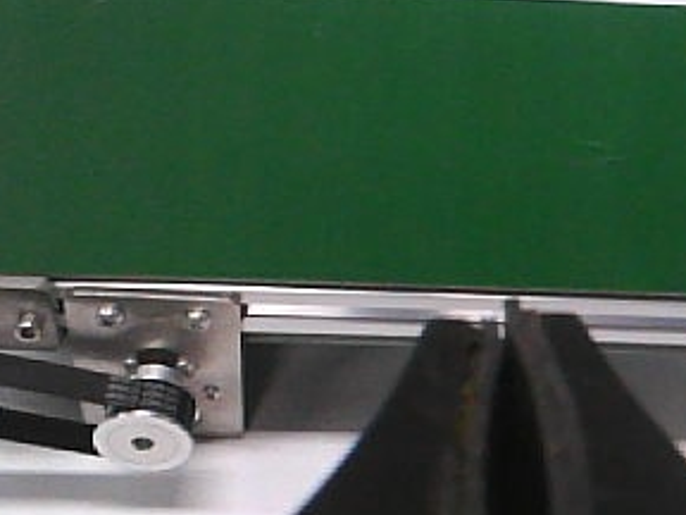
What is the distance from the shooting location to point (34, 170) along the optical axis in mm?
380

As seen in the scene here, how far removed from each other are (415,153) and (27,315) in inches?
5.01

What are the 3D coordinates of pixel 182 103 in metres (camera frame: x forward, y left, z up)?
(0.402, 0.054, 0.052)

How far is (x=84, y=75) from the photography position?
41.1cm

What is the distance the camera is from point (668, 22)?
434 mm

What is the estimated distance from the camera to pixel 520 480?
0.109 meters

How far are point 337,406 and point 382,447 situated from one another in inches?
12.46

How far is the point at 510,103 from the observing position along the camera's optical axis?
0.403 m

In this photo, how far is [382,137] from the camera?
39.2 cm

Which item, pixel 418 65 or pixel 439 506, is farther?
pixel 418 65

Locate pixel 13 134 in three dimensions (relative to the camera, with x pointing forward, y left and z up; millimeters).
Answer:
(392, 105, 40)

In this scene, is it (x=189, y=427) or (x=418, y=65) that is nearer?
(x=189, y=427)

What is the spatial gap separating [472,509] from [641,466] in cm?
1.3

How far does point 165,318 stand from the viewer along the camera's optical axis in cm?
35.5

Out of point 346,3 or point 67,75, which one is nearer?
point 67,75

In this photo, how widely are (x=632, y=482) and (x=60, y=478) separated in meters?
0.327

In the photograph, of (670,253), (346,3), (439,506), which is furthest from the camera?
(346,3)

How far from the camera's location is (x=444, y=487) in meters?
0.084

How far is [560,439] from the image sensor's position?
91 millimetres

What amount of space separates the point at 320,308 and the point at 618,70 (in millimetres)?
148

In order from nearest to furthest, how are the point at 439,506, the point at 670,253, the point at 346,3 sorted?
the point at 439,506
the point at 670,253
the point at 346,3

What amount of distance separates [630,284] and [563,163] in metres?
0.055

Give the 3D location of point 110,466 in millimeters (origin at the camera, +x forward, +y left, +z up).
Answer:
(391, 71, -64)
